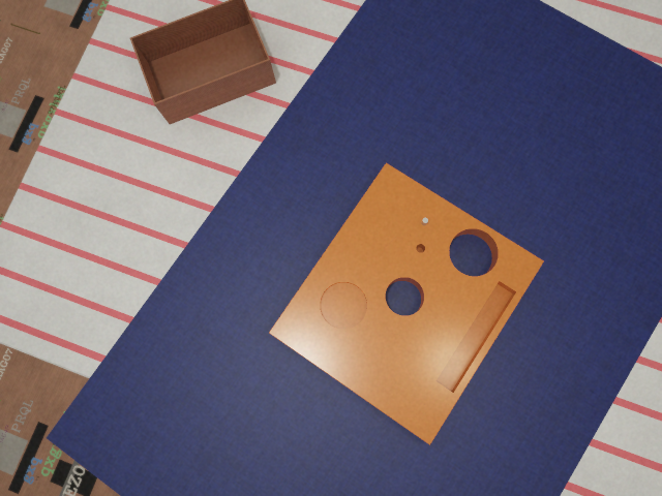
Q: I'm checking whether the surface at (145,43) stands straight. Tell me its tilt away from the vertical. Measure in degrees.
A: 0
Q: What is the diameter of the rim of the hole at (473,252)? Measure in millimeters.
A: 48
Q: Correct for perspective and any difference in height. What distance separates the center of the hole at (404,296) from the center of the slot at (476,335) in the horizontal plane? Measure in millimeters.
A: 77
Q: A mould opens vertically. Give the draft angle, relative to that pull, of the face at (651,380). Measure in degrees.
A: 90
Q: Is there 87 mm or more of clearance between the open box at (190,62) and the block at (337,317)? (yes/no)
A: yes
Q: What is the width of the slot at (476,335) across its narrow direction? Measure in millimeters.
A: 19
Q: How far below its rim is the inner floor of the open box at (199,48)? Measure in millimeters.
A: 48
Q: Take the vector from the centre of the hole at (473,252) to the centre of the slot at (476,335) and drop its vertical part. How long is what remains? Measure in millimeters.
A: 81
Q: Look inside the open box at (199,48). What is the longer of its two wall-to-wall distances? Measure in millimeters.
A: 122
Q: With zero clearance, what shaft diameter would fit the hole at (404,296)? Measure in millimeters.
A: 38
